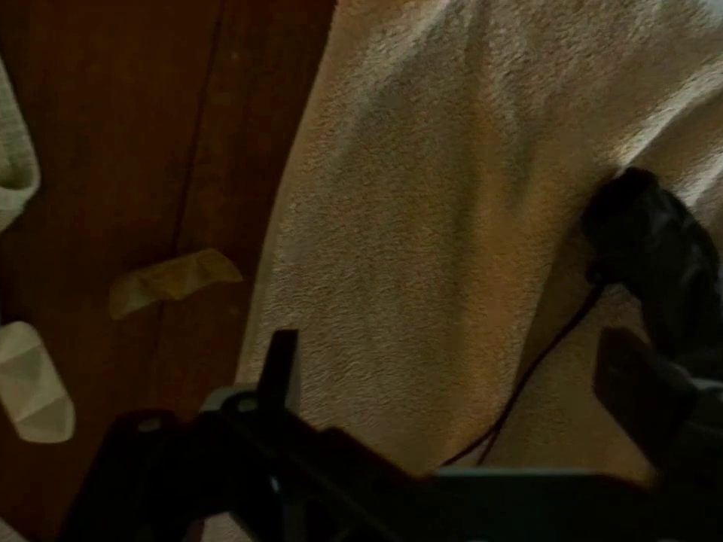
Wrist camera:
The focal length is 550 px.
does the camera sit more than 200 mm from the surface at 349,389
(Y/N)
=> Y
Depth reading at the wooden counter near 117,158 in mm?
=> About 314 mm
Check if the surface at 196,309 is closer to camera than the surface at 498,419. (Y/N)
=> Y
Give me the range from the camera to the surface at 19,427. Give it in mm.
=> About 311 mm
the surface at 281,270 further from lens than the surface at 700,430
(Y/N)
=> Y
